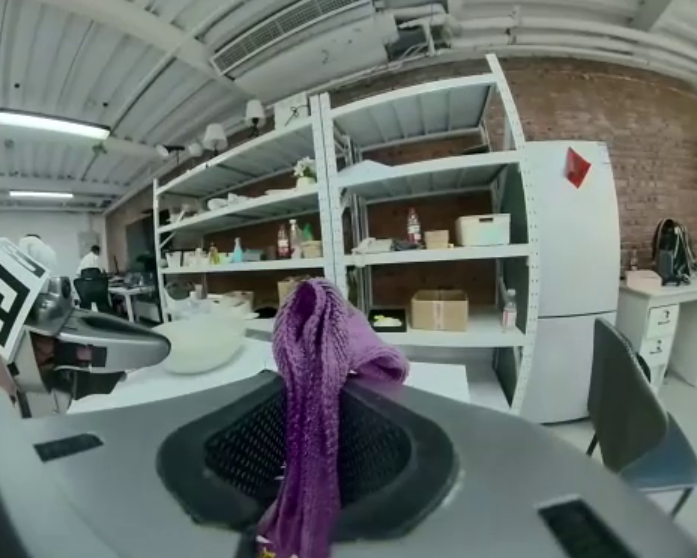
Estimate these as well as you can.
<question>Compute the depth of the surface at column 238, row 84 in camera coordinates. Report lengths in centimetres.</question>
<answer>141.6</answer>
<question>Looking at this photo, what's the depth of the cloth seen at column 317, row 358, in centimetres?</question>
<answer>9.2</answer>
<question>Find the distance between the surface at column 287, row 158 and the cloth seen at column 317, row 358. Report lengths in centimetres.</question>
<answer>196.3</answer>
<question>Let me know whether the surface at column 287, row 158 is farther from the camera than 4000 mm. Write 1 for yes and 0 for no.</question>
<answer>0</answer>
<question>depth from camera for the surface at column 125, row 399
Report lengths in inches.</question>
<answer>12.7</answer>
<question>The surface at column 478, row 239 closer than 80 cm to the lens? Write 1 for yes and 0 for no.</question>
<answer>0</answer>
